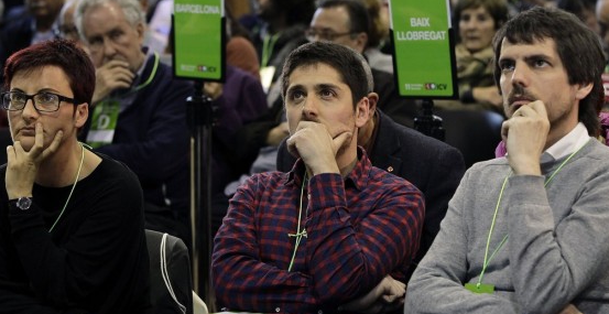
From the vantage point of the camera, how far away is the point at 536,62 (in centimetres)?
648

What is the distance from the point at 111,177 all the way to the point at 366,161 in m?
0.76

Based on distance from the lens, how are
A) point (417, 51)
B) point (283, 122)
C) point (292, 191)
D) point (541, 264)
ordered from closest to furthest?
point (541, 264), point (292, 191), point (417, 51), point (283, 122)

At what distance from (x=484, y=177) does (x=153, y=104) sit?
432 centimetres

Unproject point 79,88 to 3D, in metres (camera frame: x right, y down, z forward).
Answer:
(-0.68, -0.21, 7.31)

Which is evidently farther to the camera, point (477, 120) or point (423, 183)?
point (477, 120)

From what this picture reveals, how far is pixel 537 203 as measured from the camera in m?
5.97

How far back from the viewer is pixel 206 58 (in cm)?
981

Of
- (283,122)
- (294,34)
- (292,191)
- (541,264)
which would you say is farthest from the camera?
(294,34)

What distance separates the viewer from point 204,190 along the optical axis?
998cm

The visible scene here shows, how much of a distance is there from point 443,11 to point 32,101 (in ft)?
6.30

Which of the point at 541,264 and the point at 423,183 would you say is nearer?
the point at 541,264

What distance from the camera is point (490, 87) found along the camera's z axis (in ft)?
39.0

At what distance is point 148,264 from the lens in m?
7.34

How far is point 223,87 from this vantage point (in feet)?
39.1

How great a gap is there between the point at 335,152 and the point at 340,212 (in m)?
0.38

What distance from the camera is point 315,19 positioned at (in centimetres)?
1181

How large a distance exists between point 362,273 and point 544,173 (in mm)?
561

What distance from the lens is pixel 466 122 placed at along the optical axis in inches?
399

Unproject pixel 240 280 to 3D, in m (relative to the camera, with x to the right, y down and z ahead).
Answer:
(-0.18, 0.35, 6.80)

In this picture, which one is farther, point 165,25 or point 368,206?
point 165,25

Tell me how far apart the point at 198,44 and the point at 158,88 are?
1.04 m

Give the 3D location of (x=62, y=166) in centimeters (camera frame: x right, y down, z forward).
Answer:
(-73, 3, 723)
